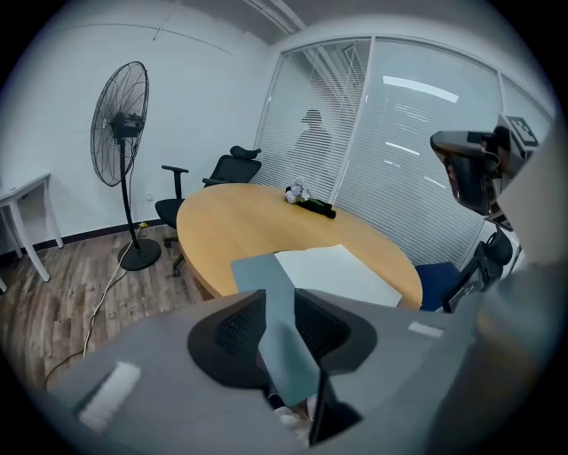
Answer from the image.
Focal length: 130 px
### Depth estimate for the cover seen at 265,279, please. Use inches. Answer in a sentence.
The cover seen at 265,279 is at a depth of 7.6 inches.

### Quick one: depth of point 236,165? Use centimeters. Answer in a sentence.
Looking through the camera, point 236,165 is about 123.5 centimeters away.

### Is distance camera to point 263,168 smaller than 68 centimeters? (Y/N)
N

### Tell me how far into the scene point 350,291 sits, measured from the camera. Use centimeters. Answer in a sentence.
Point 350,291 is at a depth of 20.6 centimeters.

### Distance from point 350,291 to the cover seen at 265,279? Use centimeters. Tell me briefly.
Straight-line distance, the cover seen at 265,279 to point 350,291: 15.1 centimeters.

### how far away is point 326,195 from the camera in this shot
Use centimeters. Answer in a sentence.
The camera is separated from point 326,195 by 104.1 centimeters.

